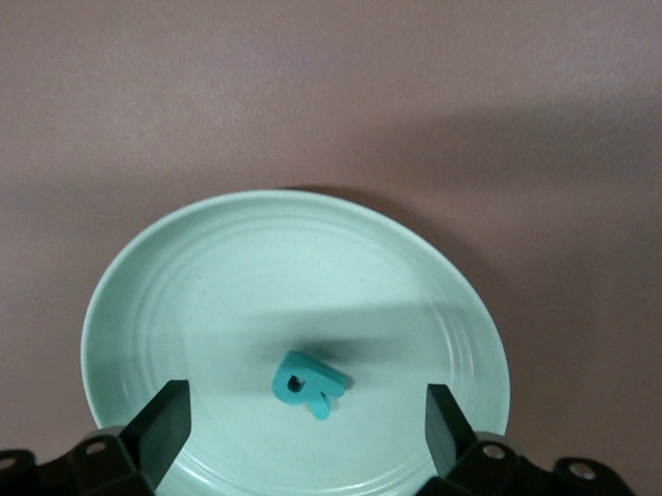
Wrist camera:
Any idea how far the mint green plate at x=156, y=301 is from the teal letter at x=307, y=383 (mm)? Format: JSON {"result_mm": 85}
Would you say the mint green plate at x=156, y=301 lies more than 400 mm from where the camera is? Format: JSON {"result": false}
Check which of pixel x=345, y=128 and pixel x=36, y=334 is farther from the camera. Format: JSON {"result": "pixel x=36, y=334"}
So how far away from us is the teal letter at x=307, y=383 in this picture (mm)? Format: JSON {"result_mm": 197}
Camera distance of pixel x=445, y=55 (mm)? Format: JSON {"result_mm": 159}
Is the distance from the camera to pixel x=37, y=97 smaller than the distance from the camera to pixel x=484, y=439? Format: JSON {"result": false}
